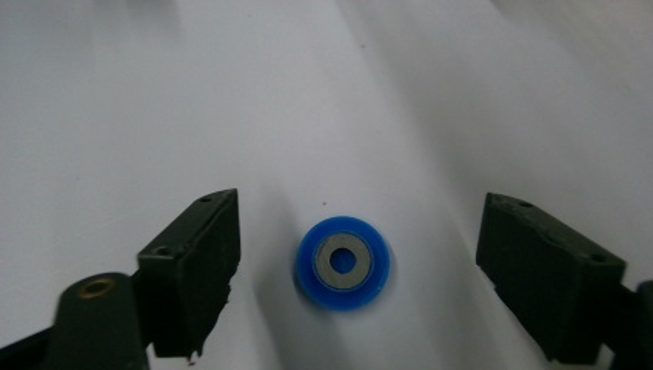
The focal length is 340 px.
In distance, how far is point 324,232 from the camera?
0.355 feet

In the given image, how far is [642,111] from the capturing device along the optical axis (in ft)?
0.409

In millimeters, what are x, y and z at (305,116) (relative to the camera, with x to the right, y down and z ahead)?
(-8, -27, 134)

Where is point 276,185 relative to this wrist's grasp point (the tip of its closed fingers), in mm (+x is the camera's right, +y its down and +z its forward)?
(-27, -6, 11)

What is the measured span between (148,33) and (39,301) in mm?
120

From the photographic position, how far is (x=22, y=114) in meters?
0.144

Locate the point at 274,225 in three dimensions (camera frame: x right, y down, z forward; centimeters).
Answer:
(-1.8, 1.4, 11.8)

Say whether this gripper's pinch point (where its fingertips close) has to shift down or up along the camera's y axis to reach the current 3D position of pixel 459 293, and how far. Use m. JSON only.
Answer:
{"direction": "down", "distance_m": 0.028}

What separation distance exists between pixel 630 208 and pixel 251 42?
0.158 meters

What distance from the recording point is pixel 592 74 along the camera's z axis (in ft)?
0.433

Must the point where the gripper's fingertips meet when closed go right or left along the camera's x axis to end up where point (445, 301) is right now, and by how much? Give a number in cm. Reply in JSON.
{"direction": "right", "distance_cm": 2.9}

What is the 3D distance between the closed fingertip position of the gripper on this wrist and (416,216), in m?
0.023

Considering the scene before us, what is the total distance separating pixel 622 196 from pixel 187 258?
13.8cm

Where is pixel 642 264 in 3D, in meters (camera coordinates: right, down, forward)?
(0.100, 0.025, 0.105)

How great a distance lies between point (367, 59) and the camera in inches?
5.60

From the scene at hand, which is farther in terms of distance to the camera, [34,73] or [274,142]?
[34,73]

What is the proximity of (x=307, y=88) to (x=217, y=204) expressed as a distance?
0.075 metres

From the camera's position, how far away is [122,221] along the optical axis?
0.123m

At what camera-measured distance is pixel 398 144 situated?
4.97 inches

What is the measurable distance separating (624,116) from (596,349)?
0.105 metres

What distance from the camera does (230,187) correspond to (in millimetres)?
125

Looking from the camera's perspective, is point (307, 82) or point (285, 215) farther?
point (307, 82)

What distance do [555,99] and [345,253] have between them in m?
0.102

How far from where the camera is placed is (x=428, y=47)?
0.142 metres
